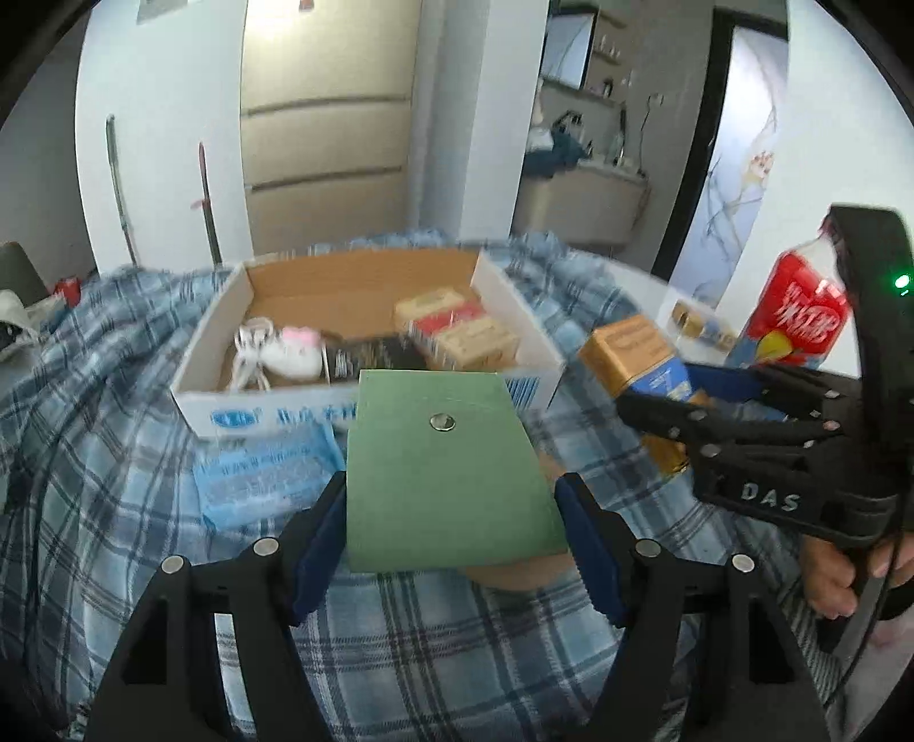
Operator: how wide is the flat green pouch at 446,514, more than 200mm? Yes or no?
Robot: no
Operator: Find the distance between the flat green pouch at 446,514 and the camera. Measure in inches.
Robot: I'd estimate 4.2in.
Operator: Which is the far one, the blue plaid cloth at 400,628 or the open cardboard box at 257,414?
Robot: That would be the open cardboard box.
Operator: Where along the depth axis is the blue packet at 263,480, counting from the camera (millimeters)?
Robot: 143mm, roughly.
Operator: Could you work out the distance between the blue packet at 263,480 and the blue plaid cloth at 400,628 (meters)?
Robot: Estimated: 0.093m.
